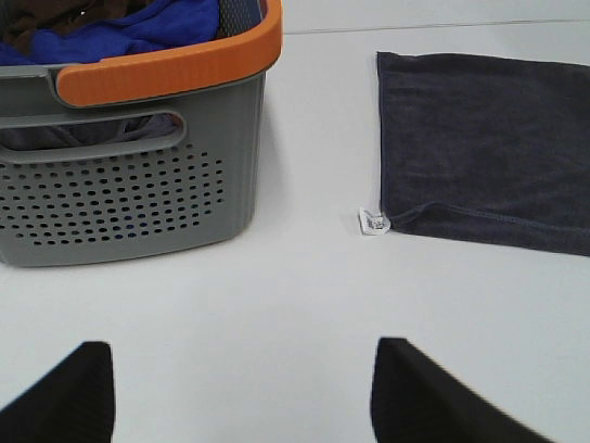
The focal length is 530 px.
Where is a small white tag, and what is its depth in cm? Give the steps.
Location: (374, 225)
Edge pixels: (360, 221), (389, 221)
Size in the image = 389 - 360 = 29 px
Actual size ~ 2.6 cm
Depth = focal length * actual size / size in the image = 530 * 2.6 / 29 = 47.5 cm
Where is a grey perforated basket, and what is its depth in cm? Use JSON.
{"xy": [99, 203], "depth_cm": 38.6}
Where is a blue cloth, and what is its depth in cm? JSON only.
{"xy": [167, 24], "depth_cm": 57.2}
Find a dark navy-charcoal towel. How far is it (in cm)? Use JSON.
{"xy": [485, 135], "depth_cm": 55.9}
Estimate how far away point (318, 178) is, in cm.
51.7
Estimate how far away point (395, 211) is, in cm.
48.6
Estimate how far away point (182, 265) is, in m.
0.447
